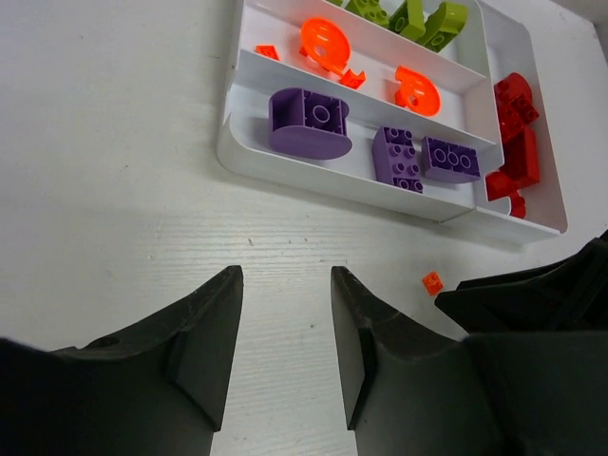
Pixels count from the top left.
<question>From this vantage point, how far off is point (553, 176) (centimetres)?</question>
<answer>39 cm.</answer>
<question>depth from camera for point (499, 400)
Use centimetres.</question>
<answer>3 cm.</answer>
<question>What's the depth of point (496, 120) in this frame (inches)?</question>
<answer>14 in.</answer>
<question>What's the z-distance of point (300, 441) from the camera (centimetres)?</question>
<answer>24 cm.</answer>
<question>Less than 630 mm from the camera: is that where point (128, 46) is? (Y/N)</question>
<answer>Y.</answer>
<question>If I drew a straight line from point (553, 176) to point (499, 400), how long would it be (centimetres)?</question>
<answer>43 cm.</answer>
